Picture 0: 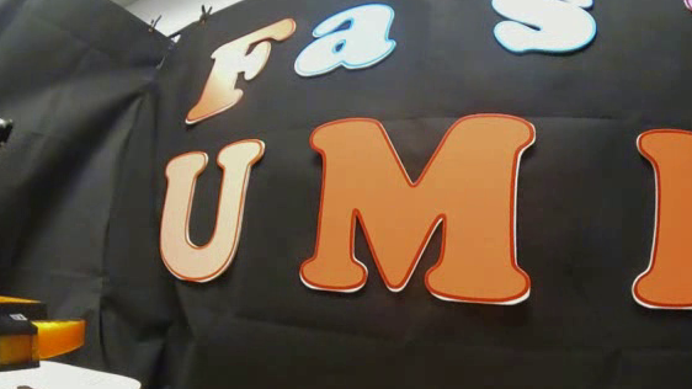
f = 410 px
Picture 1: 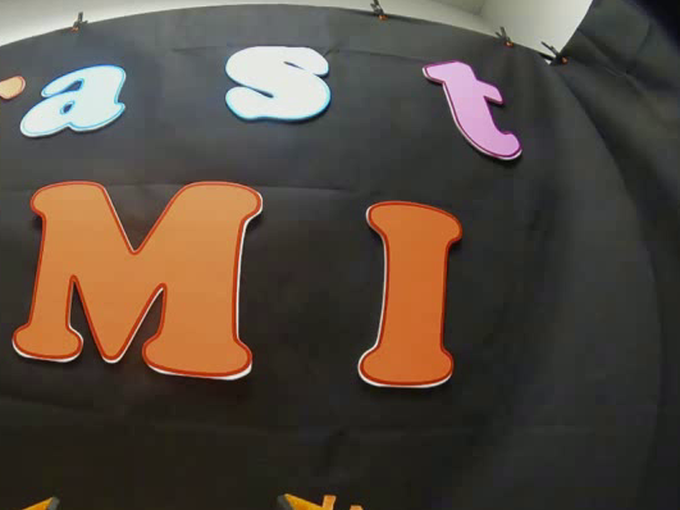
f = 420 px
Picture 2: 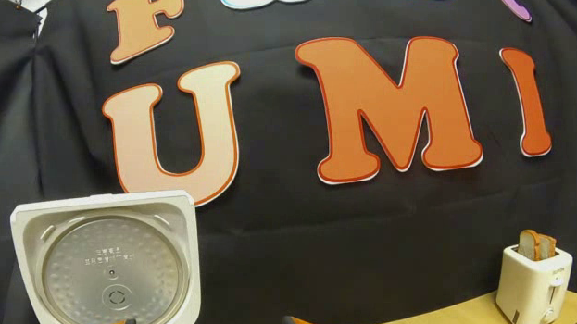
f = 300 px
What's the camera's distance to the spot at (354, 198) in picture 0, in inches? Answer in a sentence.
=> I'd estimate 23.9 inches.
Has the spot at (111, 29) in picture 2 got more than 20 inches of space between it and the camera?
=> Yes.
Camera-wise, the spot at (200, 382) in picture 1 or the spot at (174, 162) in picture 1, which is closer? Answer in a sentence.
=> The spot at (200, 382) in picture 1 is nearer the lens.
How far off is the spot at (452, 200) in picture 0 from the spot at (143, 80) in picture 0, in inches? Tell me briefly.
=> ~40.2 inches
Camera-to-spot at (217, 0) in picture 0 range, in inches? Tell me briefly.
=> 43.7 inches.
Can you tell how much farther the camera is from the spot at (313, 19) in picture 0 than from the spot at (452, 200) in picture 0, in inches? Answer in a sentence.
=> The gap is 10.7 inches.
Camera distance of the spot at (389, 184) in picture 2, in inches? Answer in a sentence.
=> Its depth is about 19.5 inches.
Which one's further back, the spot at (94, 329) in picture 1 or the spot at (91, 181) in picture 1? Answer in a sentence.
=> That's the spot at (91, 181) in picture 1.
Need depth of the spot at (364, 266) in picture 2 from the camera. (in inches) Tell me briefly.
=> 20.5 inches from the camera.
